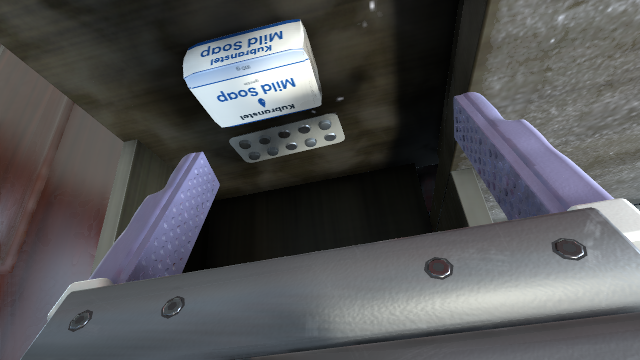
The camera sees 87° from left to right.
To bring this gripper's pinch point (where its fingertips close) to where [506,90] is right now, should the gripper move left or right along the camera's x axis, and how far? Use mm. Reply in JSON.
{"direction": "right", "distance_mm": 96}

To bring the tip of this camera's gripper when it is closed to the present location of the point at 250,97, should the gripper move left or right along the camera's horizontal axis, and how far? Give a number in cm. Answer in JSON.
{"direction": "left", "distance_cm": 5.6}

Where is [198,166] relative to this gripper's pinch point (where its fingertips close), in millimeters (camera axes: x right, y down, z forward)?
(-56, 10, -4)

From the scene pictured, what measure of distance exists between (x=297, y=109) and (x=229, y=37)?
0.237ft

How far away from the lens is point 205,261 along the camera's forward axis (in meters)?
0.421

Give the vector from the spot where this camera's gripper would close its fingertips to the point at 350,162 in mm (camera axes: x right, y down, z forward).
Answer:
(34, -5, 260)

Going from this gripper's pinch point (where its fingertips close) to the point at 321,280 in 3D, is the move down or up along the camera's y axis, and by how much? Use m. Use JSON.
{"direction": "down", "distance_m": 0.035}

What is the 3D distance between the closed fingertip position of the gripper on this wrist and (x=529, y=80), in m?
0.113

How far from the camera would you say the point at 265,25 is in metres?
0.243

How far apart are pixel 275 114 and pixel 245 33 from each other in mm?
64

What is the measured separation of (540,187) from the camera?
0.085 metres

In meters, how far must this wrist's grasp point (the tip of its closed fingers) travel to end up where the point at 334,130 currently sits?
0.206

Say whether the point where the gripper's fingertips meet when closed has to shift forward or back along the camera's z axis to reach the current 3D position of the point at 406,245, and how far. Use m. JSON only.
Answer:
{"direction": "back", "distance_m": 0.088}

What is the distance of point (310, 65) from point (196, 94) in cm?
8.8

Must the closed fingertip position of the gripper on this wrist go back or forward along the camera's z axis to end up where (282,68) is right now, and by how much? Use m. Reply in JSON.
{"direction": "forward", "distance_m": 0.084}

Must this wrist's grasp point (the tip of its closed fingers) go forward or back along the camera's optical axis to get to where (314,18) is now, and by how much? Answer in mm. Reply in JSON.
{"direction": "forward", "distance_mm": 90}

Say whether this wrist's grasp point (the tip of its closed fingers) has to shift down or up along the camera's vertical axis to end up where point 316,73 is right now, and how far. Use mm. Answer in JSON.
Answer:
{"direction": "up", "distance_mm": 66}

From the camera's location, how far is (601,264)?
0.051 m

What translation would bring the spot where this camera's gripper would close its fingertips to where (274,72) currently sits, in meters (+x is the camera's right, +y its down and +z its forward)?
(-0.035, -0.060, 0.087)

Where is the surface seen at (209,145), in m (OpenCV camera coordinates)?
(-0.117, -0.037, 0.358)
